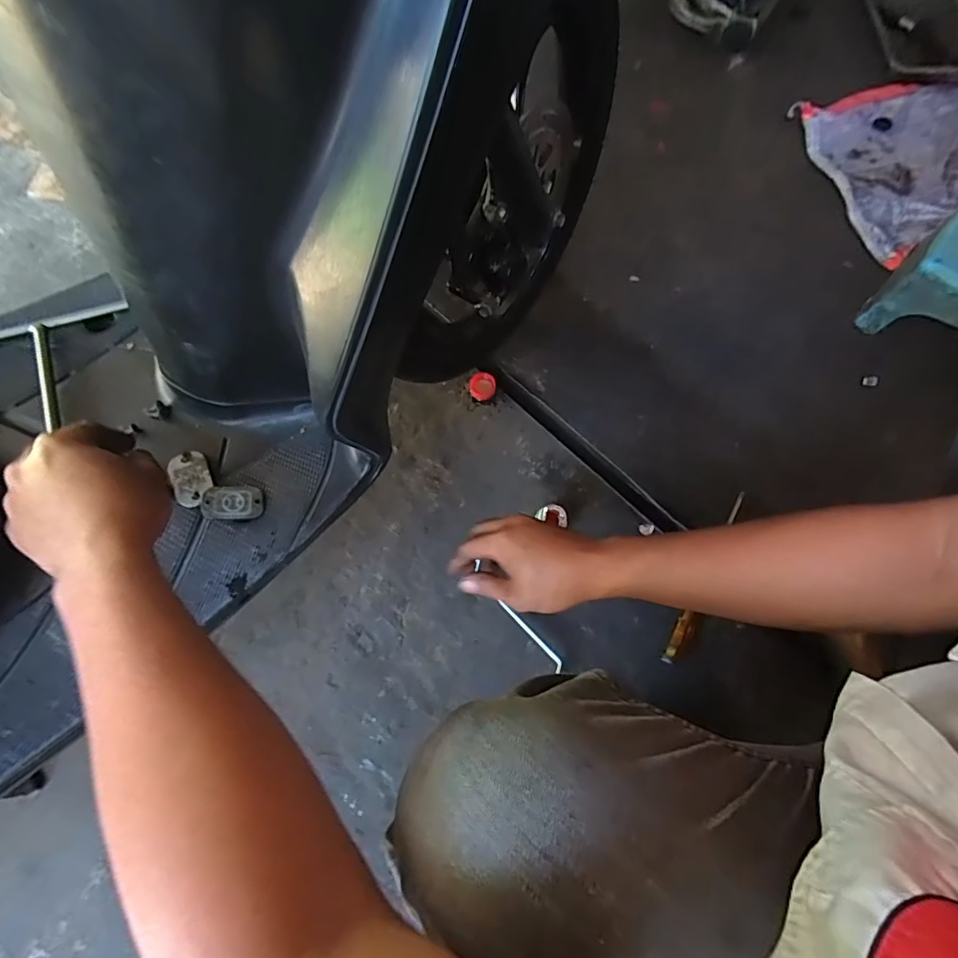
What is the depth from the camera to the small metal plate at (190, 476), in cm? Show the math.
Opposite edges: (181, 453), (199, 506)
Physical span across the view ≈ 4.9 cm
Apparent span = √((199 − 181)² + (506 − 453)²) = 56 px
Focal length ≈ 510 px
Distance from the camera = focal length × physical span / apparent span = 510 × 4.9 / 56 = 44.6 cm
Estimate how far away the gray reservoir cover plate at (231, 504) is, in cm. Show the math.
Opposite edges: (200, 503), (265, 503)
Physical span across the view ≈ 5.6 cm
Apparent span = 265 − 200 = 65 px
Distance from the camera = focal length × physical span / apparent span = 510 × 5.6 / 65 = 43.9 cm
